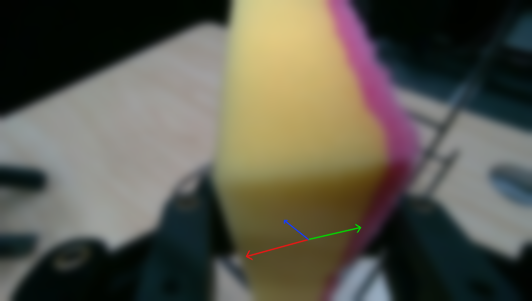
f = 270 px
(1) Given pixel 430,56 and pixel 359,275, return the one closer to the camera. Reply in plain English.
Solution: In this photo, of pixel 430,56 and pixel 359,275, the one closer to the camera is pixel 359,275.
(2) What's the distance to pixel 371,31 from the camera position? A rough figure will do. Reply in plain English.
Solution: The distance between the lens and pixel 371,31 is 6 feet.
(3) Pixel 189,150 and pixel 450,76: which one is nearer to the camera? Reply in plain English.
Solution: Weighing pixel 189,150 against pixel 450,76 for camera distance, the nearer is pixel 189,150.
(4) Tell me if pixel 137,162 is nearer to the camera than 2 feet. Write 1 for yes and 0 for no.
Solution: 1
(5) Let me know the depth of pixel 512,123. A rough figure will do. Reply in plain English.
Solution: The z-distance from the camera to pixel 512,123 is 4 feet.
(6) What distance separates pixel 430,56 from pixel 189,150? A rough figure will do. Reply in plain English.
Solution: As the crow flies, pixel 430,56 to pixel 189,150 is 6 feet.
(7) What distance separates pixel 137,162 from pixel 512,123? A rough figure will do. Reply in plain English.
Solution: As the crow flies, pixel 137,162 to pixel 512,123 is 5 feet.
